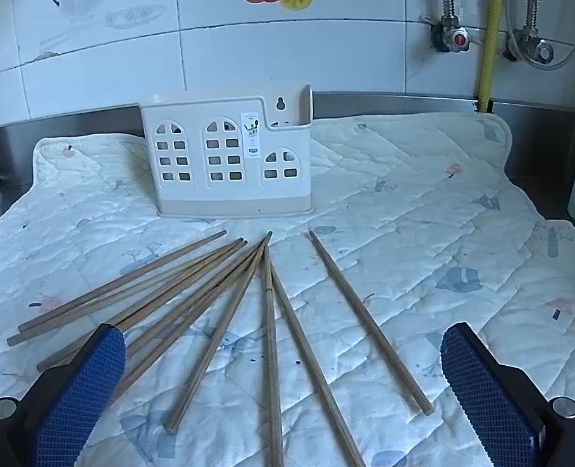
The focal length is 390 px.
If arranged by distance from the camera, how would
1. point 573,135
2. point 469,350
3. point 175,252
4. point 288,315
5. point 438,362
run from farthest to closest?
point 573,135
point 175,252
point 288,315
point 438,362
point 469,350

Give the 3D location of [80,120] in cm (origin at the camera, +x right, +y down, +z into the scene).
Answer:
(-34.9, -18.7, 57.0)

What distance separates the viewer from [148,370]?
0.261 metres

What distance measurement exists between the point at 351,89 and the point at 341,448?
47.7 centimetres

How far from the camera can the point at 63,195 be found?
54.5cm

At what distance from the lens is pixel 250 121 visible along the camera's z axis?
398 mm

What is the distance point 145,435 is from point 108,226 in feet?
0.991

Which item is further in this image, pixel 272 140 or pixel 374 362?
pixel 272 140

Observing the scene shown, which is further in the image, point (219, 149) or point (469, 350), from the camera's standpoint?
point (219, 149)

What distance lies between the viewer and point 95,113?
0.561 metres

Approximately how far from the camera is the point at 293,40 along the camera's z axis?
19.99 inches

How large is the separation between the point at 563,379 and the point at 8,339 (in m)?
0.455

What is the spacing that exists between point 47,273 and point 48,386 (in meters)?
0.356

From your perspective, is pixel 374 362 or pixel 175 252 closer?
pixel 374 362

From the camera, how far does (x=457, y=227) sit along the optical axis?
0.408 metres

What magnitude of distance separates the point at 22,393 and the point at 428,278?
14.03 inches

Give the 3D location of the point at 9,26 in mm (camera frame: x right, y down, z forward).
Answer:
(-507, -371, 500)

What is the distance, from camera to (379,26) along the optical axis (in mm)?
484

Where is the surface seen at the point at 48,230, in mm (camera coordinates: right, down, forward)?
(-316, -1, 447)

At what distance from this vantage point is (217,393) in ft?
0.802

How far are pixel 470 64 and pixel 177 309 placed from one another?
0.514 metres

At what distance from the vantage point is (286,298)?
0.320 m

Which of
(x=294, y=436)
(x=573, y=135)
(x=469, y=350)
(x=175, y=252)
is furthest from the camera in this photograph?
(x=573, y=135)
